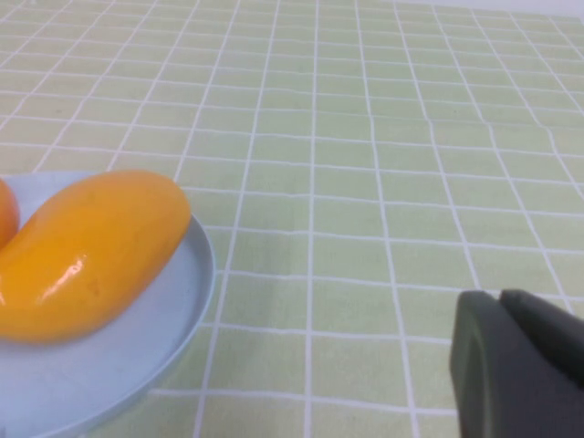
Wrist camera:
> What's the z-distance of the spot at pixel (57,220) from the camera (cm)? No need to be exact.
around 25 cm
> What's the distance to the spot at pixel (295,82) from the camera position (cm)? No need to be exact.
around 49 cm
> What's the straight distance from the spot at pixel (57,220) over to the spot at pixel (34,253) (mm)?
around 19 mm
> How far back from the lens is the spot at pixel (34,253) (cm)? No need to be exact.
around 24 cm
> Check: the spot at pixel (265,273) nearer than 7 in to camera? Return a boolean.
false
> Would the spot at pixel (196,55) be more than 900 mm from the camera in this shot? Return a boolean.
false
